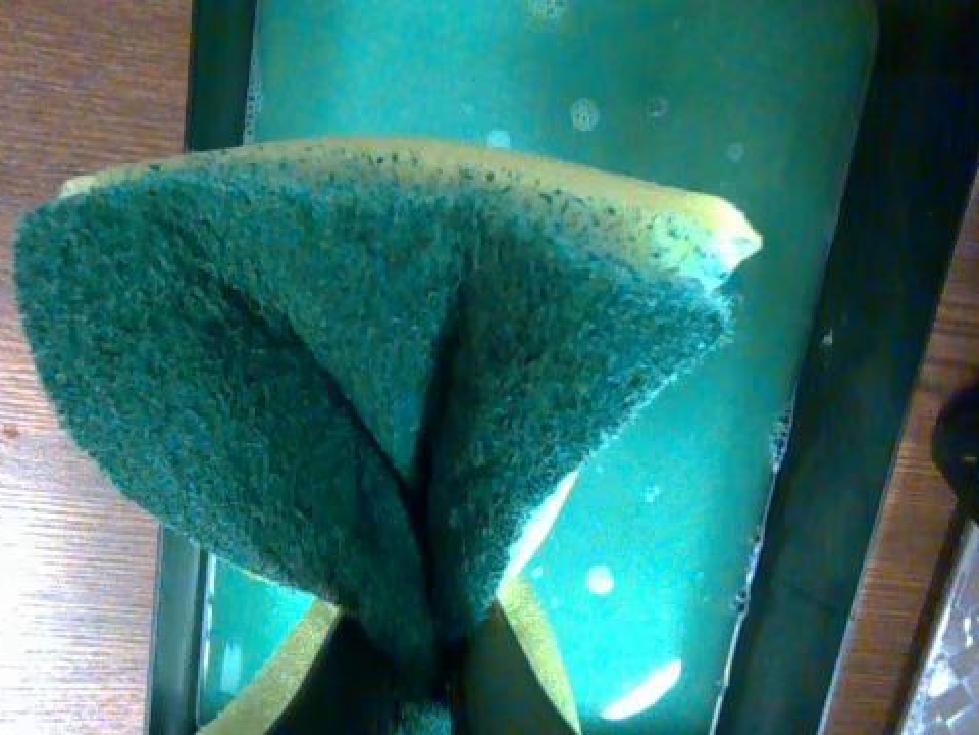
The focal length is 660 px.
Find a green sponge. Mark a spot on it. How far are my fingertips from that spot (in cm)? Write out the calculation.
Where the fingertips would meet: at (421, 603), depth ≈ 9.5 cm
Green sponge: at (355, 325), depth ≈ 6.8 cm
Forward = object depth - fingertip depth = 6.8 - 9.5 = -2.7 cm
Right of the fingertips ≈ -0.6 cm
Down from the fingertips ≈ -3.8 cm
Straight-line distance = sqrt(forward^2 + right^2 + down^2) = sqrt((-2.7)^2 + (-0.6)^2 + (-3.8)^2) = 4.7 cm
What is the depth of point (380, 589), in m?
0.072
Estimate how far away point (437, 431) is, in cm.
7.1
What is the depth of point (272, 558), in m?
0.073
